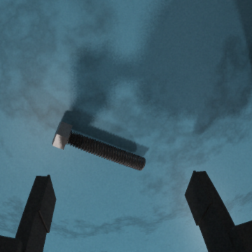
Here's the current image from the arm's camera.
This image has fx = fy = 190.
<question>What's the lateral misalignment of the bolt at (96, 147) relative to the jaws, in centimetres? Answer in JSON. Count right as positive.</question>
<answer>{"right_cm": -1.5}</answer>
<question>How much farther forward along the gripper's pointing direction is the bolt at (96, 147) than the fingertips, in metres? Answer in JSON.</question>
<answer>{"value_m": 0.028}</answer>
